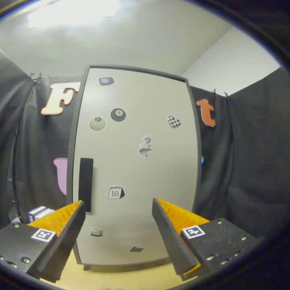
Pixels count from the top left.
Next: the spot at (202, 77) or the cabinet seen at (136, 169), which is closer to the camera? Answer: The closer one is the cabinet seen at (136, 169).
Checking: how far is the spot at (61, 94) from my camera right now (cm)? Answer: Approximately 77.3 cm.
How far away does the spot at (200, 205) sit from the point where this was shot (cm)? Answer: Around 93.5 cm.
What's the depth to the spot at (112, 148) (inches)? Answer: It's about 12.8 in away.
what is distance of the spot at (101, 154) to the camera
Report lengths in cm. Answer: 31.3 cm, roughly.
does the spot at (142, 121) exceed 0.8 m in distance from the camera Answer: No
